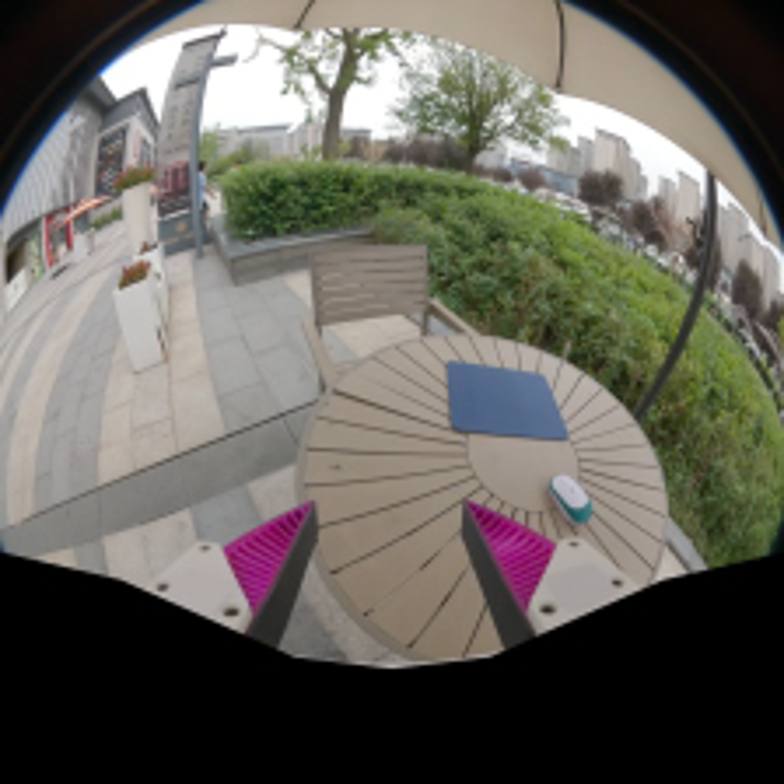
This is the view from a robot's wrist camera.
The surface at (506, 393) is 0.0 cm above the table.
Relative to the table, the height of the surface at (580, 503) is 2.7 cm.
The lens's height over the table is 40.6 cm.
